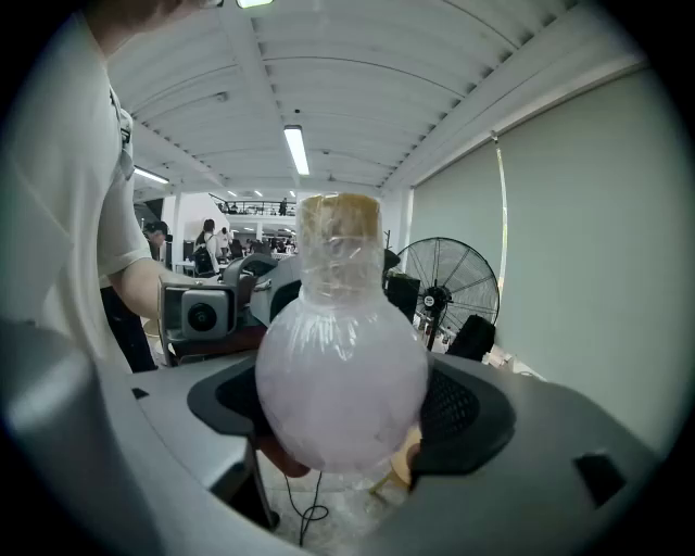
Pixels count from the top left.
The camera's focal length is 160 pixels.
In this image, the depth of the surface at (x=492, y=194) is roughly 1.14 metres.
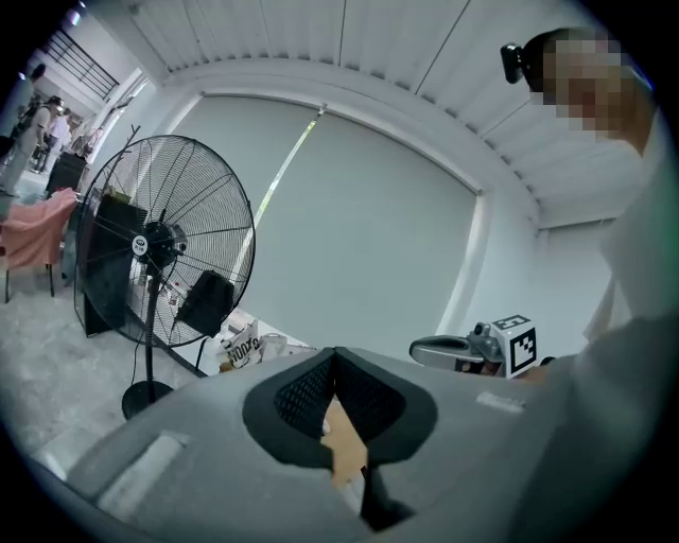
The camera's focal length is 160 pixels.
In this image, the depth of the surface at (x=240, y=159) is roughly 1.12 metres.
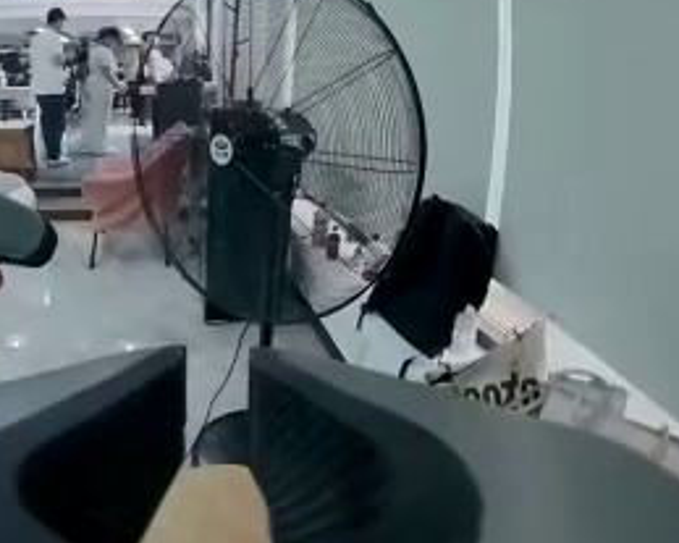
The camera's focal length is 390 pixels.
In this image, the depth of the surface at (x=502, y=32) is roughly 1.04 metres.
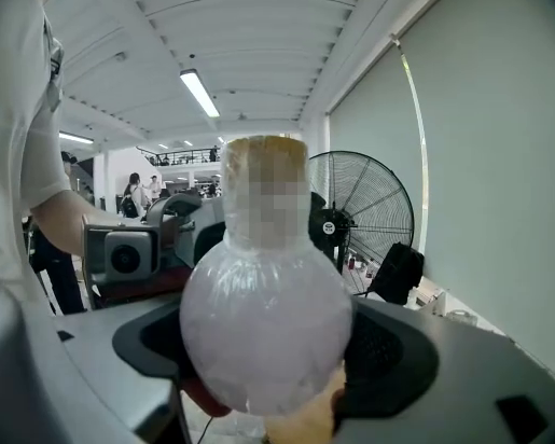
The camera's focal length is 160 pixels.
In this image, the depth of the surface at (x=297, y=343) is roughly 0.06 metres.
